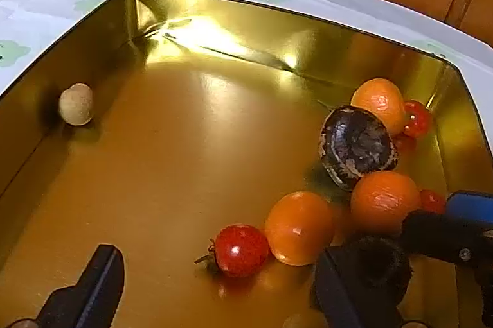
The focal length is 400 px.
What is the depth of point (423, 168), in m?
0.259
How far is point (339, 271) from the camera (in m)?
0.099
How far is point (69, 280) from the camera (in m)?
0.180
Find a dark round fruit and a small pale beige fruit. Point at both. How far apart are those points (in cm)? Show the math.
Dark round fruit: pixel (358, 147), depth ≈ 21.9 cm
Small pale beige fruit: pixel (76, 101), depth ≈ 23.6 cm
Gap across the image ≈ 17.2 cm
Depth gap = 23.6 - 21.9 = 1.7 cm
Straight-line distance = sqrt(gap across the image^2 + depth gap^2) = sqrt(17.2^2 + 1.7^2) = 17.3 cm
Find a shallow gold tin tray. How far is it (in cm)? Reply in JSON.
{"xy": [215, 95], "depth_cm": 28.5}
